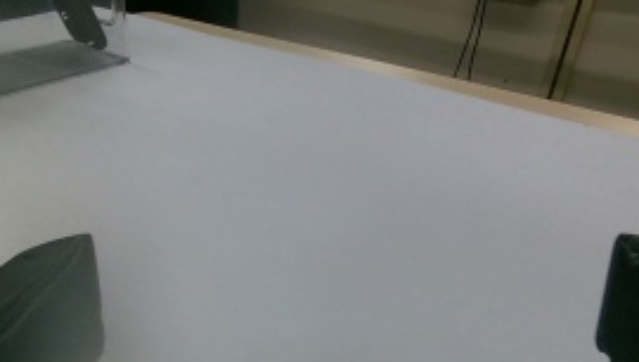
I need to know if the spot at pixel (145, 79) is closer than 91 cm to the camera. yes
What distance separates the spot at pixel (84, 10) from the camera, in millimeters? 414 mm
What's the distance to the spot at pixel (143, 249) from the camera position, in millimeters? 234 mm
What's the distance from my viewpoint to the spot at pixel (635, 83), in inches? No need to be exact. 53 in
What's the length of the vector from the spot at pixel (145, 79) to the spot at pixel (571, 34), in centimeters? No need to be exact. 126 cm
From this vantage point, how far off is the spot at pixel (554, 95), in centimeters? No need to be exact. 146 cm
